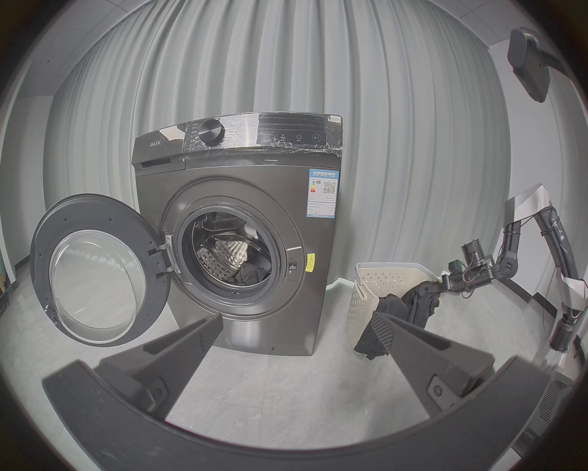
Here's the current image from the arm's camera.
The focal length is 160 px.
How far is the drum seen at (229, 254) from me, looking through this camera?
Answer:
Estimated at 74.7 cm.
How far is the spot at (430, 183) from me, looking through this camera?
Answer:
Estimated at 81.8 cm.
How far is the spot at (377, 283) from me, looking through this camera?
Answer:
Estimated at 70.4 cm.
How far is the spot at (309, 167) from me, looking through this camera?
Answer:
Estimated at 33.0 cm.
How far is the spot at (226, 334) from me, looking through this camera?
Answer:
Estimated at 53.1 cm.
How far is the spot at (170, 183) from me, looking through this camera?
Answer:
Estimated at 34.8 cm.
